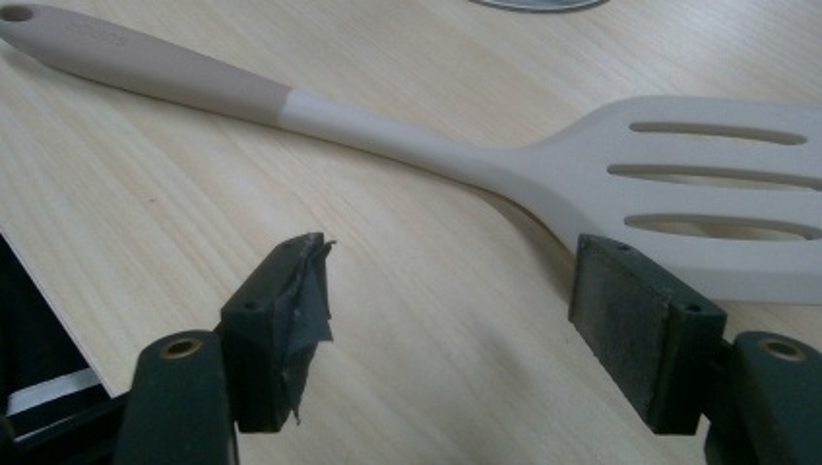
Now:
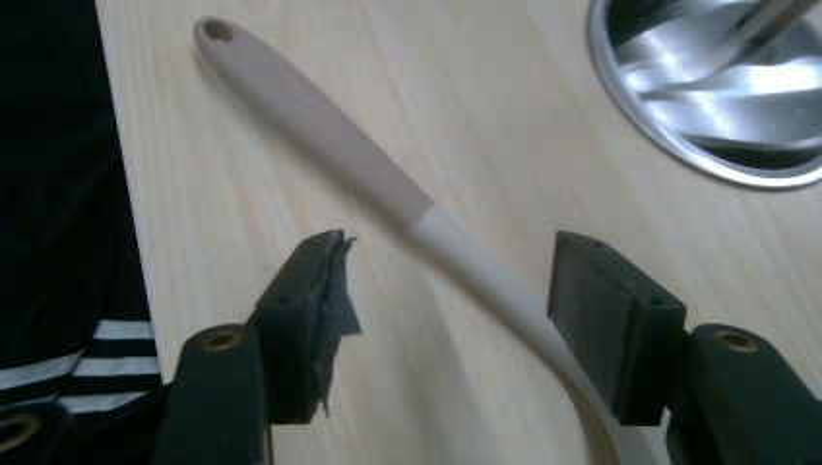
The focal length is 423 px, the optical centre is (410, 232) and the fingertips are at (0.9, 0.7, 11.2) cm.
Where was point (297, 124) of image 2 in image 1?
[136, 69]
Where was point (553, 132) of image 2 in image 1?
[390, 19]
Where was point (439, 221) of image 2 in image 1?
[303, 99]
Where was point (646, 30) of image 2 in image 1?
out of view
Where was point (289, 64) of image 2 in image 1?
[104, 21]
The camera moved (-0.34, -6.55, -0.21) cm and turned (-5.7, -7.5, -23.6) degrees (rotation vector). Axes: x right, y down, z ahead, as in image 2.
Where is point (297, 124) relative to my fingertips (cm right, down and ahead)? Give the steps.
Match in image 1: (136, 69)
Lens distortion: small
Corrected for the turn = (136, 69) rotated by (5.7, 7.5, 23.6) degrees = (288, -55)
Parallax in y = -55 - 124 = -179 px
Pixels from centre = -55 - 232 = -287 px
Depth = (focal length × move down - pixels from centre × move ahead) / parallax = (423 × (-6.55) - (-287) × (-0.21)) / (-179) = (-2770.65 - 60.27) / (-179) = -2830.92 / (-179) = 15.8 cm
Right of the camera = (x - centre x) × depth / focal length = (297 - 410) × 15.8 / 423 = -4.2 cm
Down from the camera = (y - centre y) × depth / focal length = (124 - 232) × 15.8 / 423 = -4.0 cm
Offset = (right, down, depth) - fingertips = (-4.2, -4.0, 15.8) - (0.9, 0.7, 11.2) = (-5.1, -4.7, 4.6) cm
If I closed now, would that point be between the fingertips? no
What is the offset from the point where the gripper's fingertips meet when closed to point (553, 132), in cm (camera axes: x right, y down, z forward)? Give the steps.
Match in image 1: (390, 19)
Lens distortion: small
Corrected for the turn = (390, 19) rotated by (5.7, 7.5, 23.6) degrees = (547, -17)
Parallax in y = -17 - 132 = -149 px
Pixels from centre = -17 - 232 = -249 px
Depth = (focal length × move down - pixels from centre × move ahead) / parallax = (423 × (-6.55) - (-249) × (-0.21)) / (-149) = (-2770.65 - 52.29) / (-149) = -2822.94 / (-149) = 18.9 cm
Right of the camera = (x - centre x) × depth / focal length = (553 - 410) × 18.9 / 423 = 6.4 cm
Down from the camera = (y - centre y) × depth / focal length = (132 - 232) × 18.9 / 423 = -4.5 cm
Offset = (right, down, depth) - fingertips = (6.4, -4.5, 18.9) - (0.9, 0.7, 11.2) = (5.5, -5.2, 7.7) cm
If I closed now, would that point be between the fingertips? no
